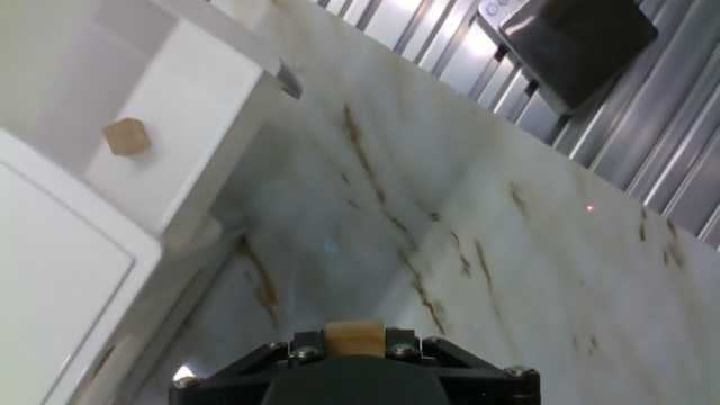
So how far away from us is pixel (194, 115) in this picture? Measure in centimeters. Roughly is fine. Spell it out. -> thirty-five centimetres
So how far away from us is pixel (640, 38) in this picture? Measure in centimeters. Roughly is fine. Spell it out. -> forty-four centimetres
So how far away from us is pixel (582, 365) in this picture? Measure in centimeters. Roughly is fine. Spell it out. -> forty-six centimetres
